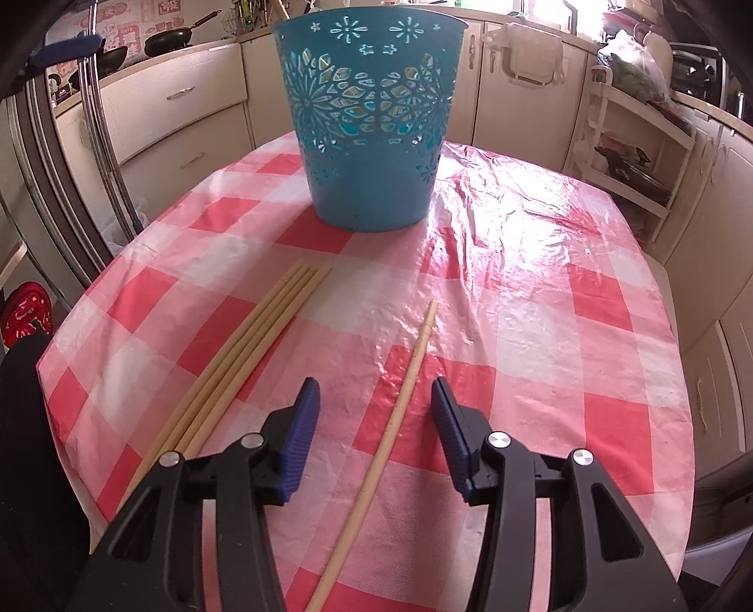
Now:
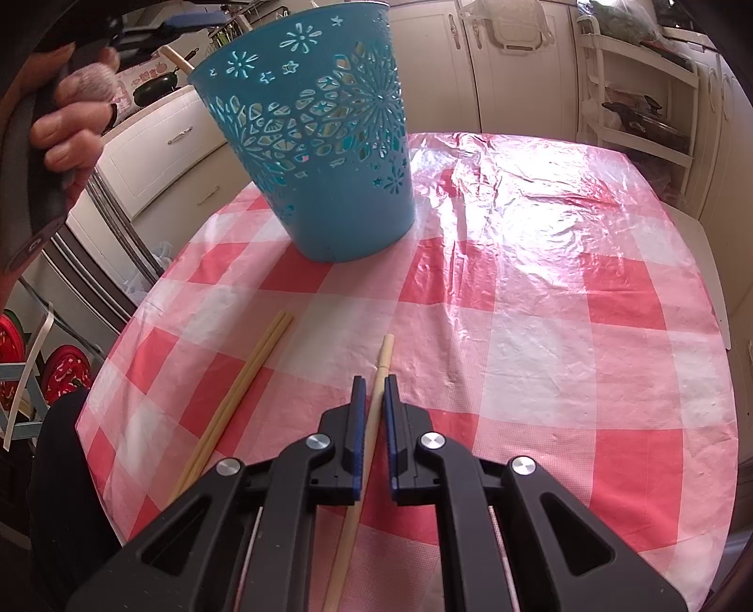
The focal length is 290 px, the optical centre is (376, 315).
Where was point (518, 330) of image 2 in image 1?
[520, 310]
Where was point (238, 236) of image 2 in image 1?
[247, 193]
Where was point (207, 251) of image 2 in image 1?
[212, 202]
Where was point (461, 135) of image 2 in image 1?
[469, 148]
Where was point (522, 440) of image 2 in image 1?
[529, 393]
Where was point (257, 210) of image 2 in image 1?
[269, 174]
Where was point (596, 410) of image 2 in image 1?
[582, 378]
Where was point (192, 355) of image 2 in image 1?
[195, 296]
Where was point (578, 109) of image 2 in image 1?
[568, 147]
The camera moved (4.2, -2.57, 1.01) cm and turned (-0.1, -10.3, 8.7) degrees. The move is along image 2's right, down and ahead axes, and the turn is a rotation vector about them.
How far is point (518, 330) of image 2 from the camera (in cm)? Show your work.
Match in image 1: (520, 310)
Lens distortion: too large to triangulate
Estimated depth ≈ 13.0 cm
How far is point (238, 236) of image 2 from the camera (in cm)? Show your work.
Match in image 1: (247, 193)
Lens distortion: too large to triangulate
Estimated depth ≈ 26.8 cm
